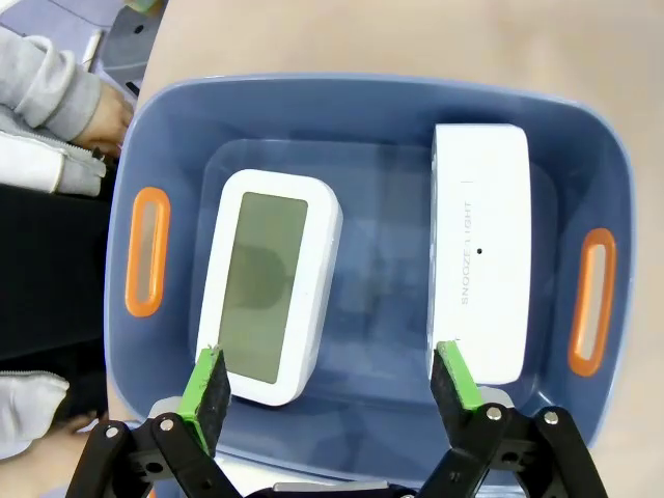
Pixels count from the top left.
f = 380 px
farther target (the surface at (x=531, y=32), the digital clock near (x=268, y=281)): the surface at (x=531, y=32)
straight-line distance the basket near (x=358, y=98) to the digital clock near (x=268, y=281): 11.2 centimeters
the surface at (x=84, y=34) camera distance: 118.3 centimeters
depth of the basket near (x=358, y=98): 18.7 centimeters
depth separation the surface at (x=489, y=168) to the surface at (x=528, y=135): 2.6 centimeters
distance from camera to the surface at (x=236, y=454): 17.3 centimeters
